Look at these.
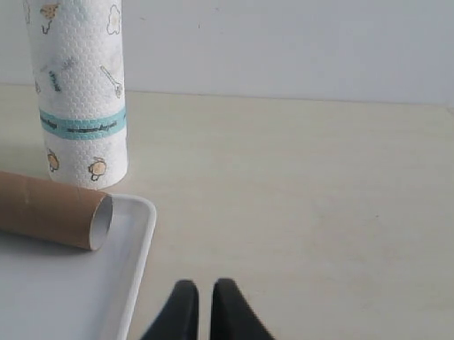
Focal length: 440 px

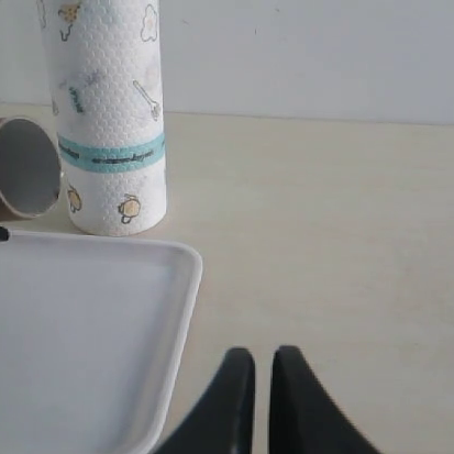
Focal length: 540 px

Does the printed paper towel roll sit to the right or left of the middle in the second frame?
left
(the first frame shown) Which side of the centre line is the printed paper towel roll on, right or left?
left
